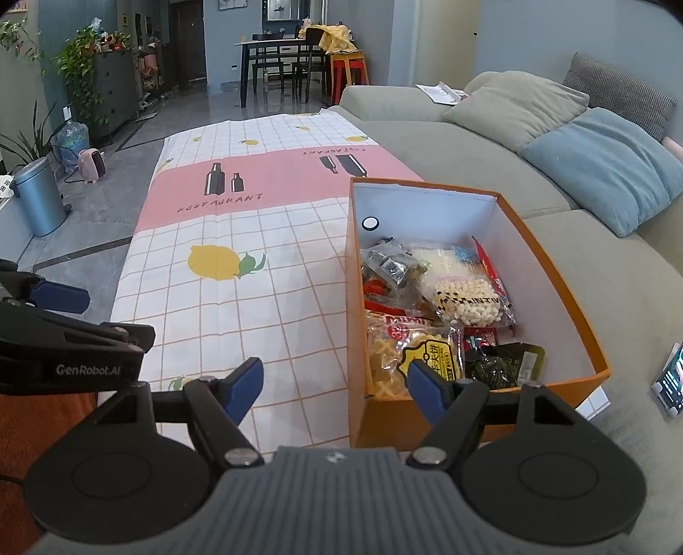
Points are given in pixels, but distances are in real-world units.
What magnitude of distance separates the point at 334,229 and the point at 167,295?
26.4 cm

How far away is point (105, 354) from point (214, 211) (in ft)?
1.534

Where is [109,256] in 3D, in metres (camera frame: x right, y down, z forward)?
(-0.912, -0.127, 1.037)

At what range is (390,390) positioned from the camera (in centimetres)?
25.8

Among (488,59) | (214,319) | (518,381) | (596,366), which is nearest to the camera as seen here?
(596,366)

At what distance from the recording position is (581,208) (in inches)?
24.90

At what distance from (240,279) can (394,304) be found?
19.7cm

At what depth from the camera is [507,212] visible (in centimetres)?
36.3

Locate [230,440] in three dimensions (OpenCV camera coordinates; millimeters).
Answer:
(-23, 33, 61)

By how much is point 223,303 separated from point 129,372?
0.262 meters

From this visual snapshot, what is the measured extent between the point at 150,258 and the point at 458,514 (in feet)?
1.638

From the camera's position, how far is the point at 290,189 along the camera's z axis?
584 millimetres

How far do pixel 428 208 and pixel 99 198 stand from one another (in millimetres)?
1825

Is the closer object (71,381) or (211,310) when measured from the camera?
(71,381)

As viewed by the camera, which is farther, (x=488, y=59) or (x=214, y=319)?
(x=488, y=59)

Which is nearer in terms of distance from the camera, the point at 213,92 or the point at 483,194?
the point at 483,194

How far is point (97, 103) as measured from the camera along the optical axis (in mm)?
1840

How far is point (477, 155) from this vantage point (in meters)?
0.788

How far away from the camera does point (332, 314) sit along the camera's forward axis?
36.5cm

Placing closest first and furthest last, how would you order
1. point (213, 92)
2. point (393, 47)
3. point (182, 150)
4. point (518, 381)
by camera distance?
point (518, 381), point (182, 150), point (393, 47), point (213, 92)

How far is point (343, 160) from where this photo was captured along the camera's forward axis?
27.60 inches

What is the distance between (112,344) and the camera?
108 millimetres

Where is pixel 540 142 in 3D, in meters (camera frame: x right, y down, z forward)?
(0.595, -0.426, 0.728)
